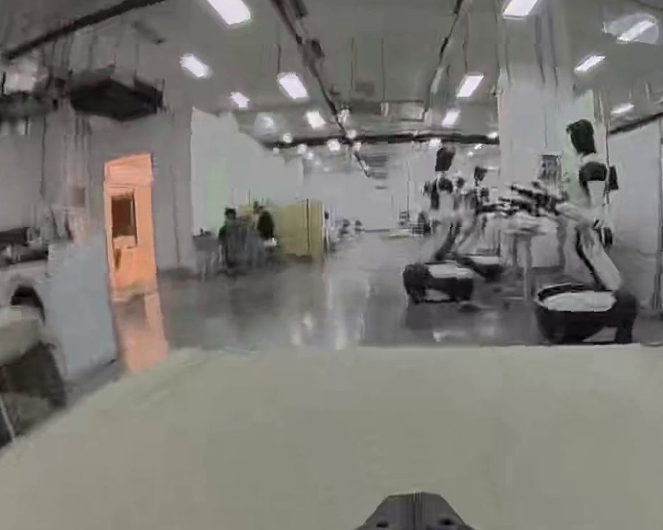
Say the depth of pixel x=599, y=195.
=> 7 feet
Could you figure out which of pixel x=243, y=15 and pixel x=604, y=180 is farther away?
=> pixel x=243, y=15
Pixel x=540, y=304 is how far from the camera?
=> 8 feet
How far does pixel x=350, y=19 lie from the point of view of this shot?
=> 24 feet
